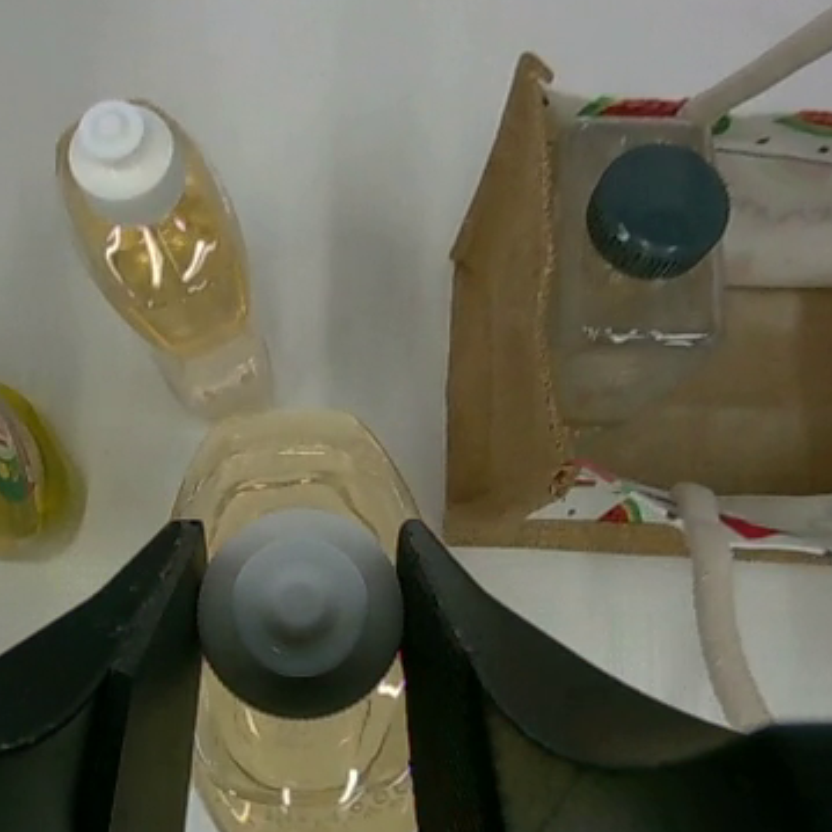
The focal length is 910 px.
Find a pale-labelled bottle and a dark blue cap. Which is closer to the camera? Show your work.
Pale-labelled bottle: pixel (151, 216), depth ≈ 26.5 cm
Dark blue cap: pixel (661, 205), depth ≈ 24.1 cm
Comparison: 24.1 < 26.5
Answer: dark blue cap
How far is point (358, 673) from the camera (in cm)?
12.4
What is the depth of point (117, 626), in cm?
9.9
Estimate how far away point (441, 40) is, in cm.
45.9
